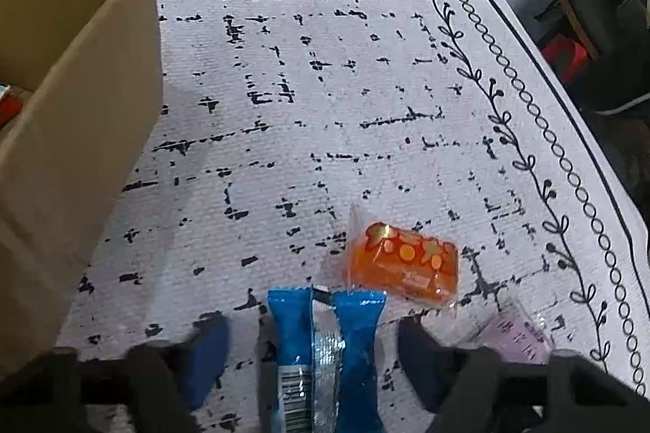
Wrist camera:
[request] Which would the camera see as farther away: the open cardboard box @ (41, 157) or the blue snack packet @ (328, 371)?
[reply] The blue snack packet is the more distant one.
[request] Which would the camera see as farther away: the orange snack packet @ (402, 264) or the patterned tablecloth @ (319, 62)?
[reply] The patterned tablecloth is the more distant one.
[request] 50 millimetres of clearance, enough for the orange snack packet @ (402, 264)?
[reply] Yes
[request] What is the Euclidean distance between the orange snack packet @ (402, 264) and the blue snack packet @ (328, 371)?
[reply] Estimated: 50 millimetres.
